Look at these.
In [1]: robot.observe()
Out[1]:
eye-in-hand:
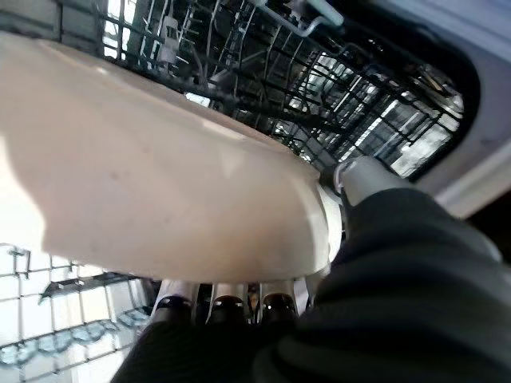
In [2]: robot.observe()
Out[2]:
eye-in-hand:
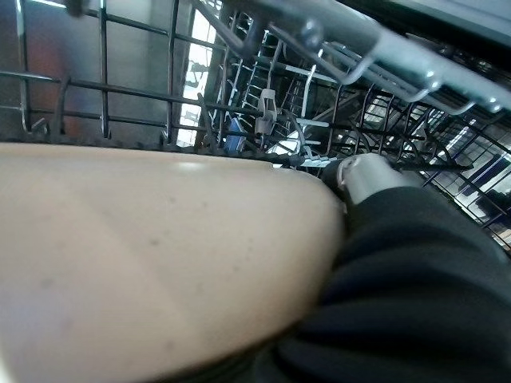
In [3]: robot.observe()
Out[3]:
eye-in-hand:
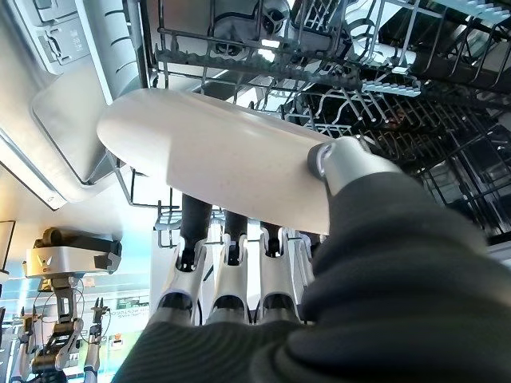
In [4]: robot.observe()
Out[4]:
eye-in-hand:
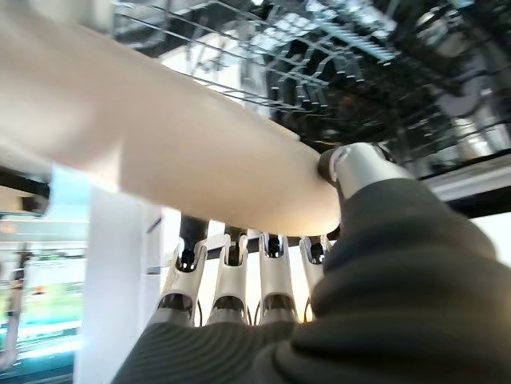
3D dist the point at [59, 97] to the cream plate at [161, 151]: 0.03 m
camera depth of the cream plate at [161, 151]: 0.08 m
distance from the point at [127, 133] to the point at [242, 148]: 0.04 m
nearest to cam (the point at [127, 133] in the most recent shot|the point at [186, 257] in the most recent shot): The point at [127, 133] in the most recent shot
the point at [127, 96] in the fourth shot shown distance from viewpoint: 0.08 m
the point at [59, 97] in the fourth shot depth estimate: 0.07 m
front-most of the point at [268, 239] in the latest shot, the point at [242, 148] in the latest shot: The point at [242, 148] in the latest shot
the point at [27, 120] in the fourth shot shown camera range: 0.07 m
